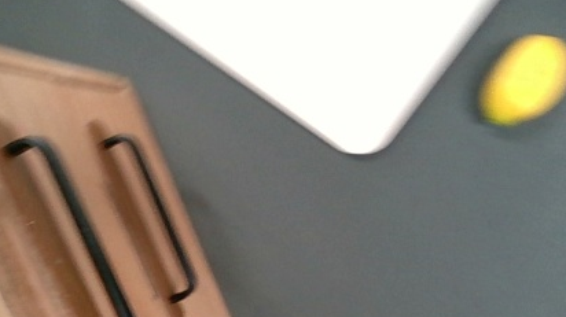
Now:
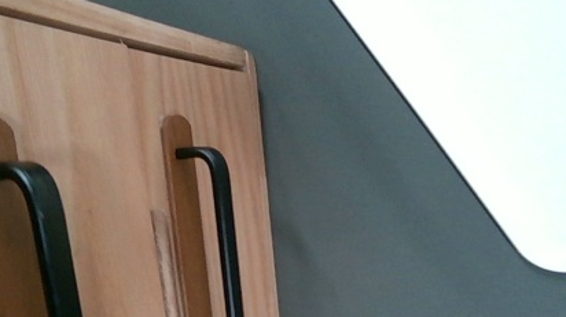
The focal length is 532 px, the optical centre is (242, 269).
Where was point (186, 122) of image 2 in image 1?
[103, 124]
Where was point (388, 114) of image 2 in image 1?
[236, 91]
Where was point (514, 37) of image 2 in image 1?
[296, 20]
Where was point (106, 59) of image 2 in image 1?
[46, 85]
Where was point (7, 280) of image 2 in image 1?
[36, 214]
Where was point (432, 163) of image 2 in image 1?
[274, 114]
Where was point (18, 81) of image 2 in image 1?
[6, 100]
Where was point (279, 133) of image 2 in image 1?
[166, 127]
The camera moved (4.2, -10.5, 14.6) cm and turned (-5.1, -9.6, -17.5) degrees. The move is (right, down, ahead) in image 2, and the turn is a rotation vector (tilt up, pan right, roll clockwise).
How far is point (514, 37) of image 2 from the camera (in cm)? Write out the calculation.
Match in image 1: (296, 20)
Lens distortion: small
With the camera's turn undone = (296, 20) rotated by (5.1, 9.6, 17.5) degrees = (480, -8)
Shift in y = -8 - 37 = -45 px
Pixels from centre = -8 - 269 = -277 px
Depth = (focal length * move down - pixels from centre * move ahead) / shift = (532 * (-10.5) - (-277) * 14.6) / (-45) = (-5586 - (-4044.2)) / (-45) = -1541.8 / (-45) = 34.3 cm
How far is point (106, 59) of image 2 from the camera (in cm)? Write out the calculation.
Match in image 1: (46, 85)
Lens distortion: small
With the camera's turn undone = (46, 85) rotated by (5.1, 9.6, 17.5) degrees = (206, 1)
Shift in x = 206 - 106 = 100 px
Pixels from centre = 206 - 242 = -36 px
Depth = (focal length * move right - pixels from centre * move ahead) / shift = (532 * 4.2 - (-36) * 14.6) / 100 = (2234.4 - (-525.6)) / 100 = 2760 / 100 = 27.6 cm
